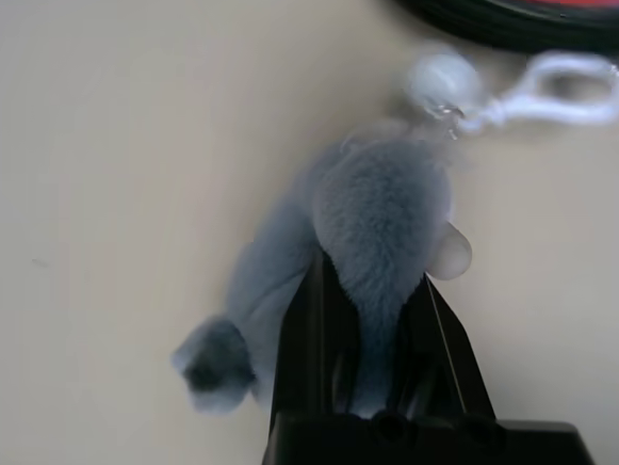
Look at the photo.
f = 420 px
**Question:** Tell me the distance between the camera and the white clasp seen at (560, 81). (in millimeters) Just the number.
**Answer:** 148

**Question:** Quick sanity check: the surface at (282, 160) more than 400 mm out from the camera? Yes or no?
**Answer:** No.

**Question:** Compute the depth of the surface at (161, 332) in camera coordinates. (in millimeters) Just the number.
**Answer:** 195

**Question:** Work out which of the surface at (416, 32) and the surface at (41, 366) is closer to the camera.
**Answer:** surface at (416, 32)

